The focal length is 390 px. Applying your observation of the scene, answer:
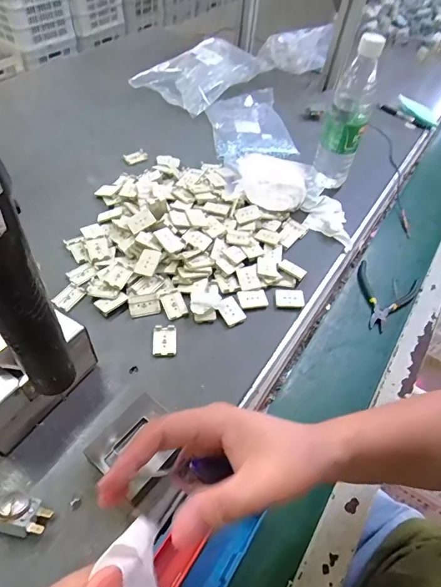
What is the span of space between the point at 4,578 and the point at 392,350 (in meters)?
0.485

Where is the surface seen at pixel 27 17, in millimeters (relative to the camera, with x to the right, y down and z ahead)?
(-837, -1202, 1681)

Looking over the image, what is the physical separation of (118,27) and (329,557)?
233.6cm

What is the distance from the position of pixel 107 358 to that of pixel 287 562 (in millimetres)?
277

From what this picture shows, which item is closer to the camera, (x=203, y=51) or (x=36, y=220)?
(x=36, y=220)

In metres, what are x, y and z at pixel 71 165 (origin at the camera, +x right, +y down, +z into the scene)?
(-0.254, -0.218, 0.658)

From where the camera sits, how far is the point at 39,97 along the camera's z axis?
0.787 metres

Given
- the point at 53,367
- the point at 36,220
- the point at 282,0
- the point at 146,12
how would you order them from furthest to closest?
the point at 146,12, the point at 282,0, the point at 36,220, the point at 53,367

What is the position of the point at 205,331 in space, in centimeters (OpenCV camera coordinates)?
(-1.9, 4.7, 47.9)

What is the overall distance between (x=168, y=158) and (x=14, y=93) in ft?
1.227

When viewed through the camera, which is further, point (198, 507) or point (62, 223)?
point (62, 223)

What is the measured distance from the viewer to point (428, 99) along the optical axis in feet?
4.565

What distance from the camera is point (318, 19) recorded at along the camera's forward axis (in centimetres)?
86.0

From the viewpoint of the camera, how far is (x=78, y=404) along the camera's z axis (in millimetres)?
413

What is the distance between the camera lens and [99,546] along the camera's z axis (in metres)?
0.334

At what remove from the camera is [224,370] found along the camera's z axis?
45.4 cm

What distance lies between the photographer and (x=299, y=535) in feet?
1.222

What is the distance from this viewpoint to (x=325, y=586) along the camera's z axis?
0.357 metres

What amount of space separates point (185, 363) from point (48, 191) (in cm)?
37.0

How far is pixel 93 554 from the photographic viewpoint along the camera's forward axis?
32.9 cm

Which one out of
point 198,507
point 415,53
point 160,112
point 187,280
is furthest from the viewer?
point 415,53

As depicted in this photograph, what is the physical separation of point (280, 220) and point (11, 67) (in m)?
1.802

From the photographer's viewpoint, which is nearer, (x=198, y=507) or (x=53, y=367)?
(x=198, y=507)
